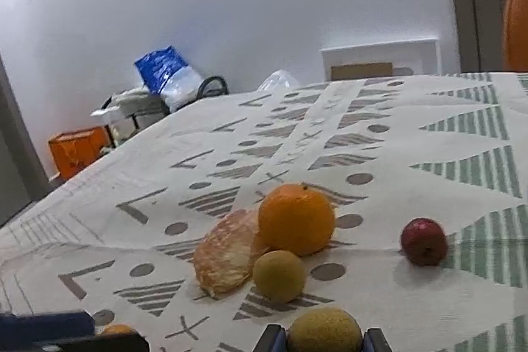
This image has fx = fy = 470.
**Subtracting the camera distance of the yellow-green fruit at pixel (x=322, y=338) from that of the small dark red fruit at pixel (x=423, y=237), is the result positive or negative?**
positive

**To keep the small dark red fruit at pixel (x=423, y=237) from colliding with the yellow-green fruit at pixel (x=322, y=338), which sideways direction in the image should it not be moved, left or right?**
left

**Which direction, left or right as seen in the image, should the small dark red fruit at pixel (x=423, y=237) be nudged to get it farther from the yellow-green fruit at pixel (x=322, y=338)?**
right

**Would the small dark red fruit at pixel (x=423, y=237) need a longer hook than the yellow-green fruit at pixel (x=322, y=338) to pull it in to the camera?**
yes

